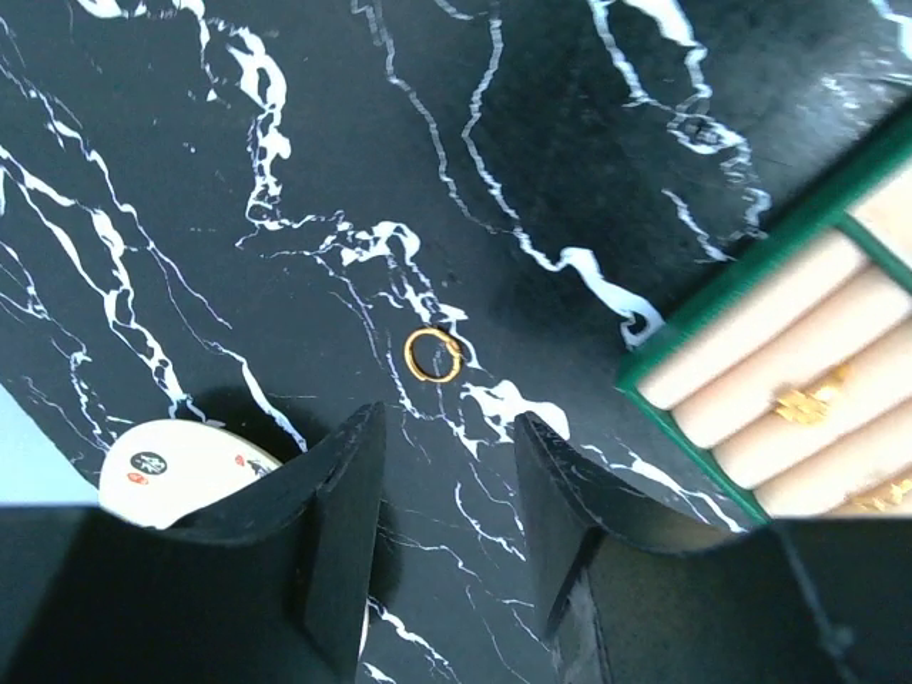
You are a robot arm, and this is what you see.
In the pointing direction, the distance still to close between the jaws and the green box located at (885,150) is 36 mm.
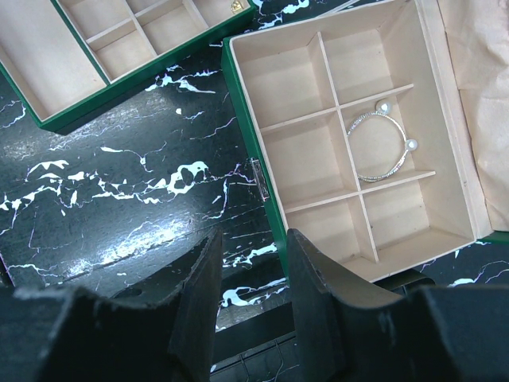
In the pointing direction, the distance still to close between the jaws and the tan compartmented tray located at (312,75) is 206 mm.
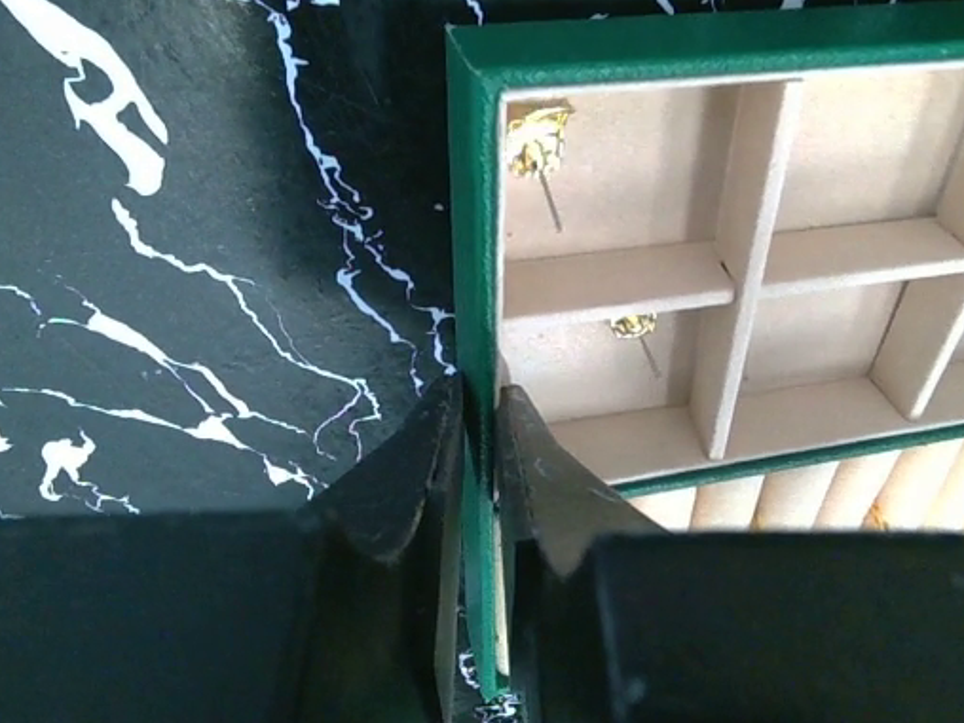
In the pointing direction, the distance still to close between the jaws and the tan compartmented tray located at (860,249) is 18 mm.
